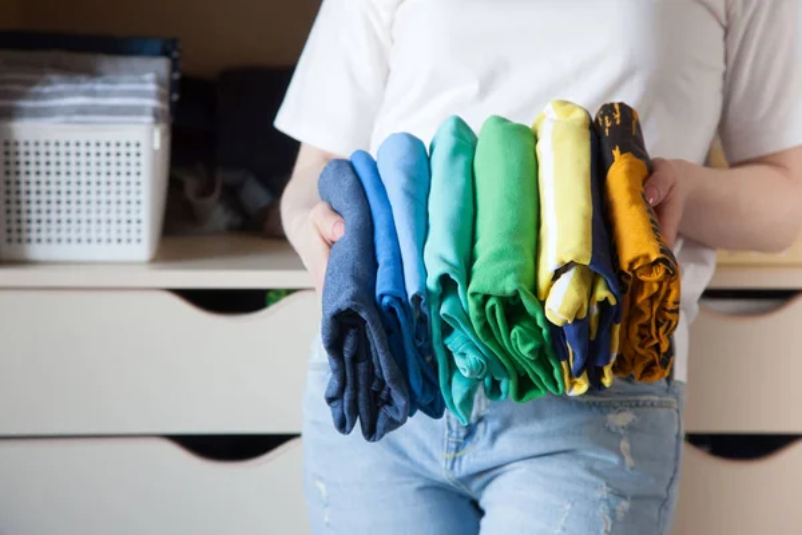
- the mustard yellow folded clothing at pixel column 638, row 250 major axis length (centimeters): 22.6
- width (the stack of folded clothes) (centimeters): 28.8
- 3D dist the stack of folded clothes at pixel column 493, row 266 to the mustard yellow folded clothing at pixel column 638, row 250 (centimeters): 11.4
